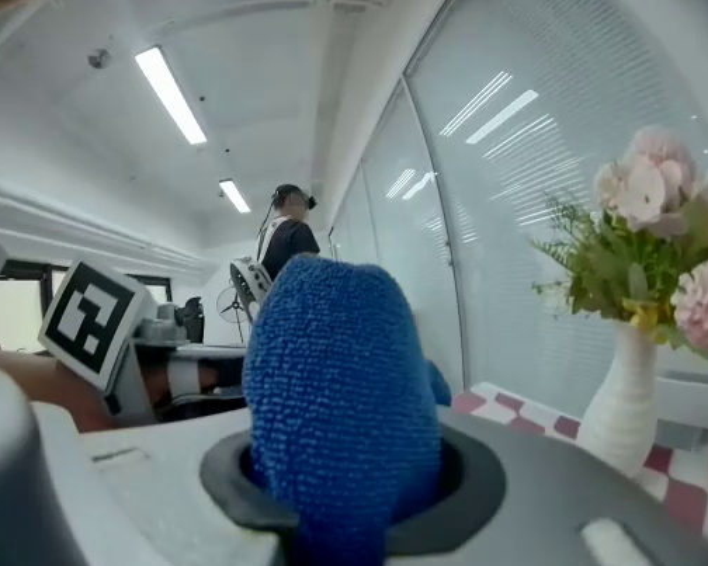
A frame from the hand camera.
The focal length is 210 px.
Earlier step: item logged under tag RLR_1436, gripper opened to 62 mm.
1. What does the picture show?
A blue cloth is held up close in a gripper, with a vase of flowers on the right and a person in a cap in the background of a white room.
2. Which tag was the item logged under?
RLR_1436
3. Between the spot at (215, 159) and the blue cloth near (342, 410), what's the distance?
12.5 feet
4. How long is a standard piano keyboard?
A full 88-key piano keyboard is about 1.2 metres long.
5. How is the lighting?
Bright, from ceiling lights
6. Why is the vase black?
The vase is actually white.
